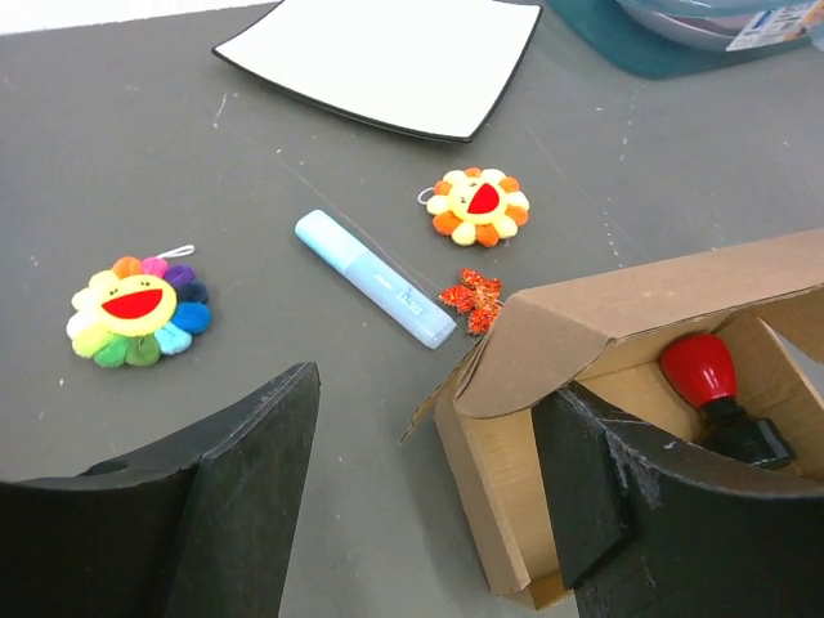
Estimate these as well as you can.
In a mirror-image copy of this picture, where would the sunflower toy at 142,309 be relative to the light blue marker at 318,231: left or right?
right

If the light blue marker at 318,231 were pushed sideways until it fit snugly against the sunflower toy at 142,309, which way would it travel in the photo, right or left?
left

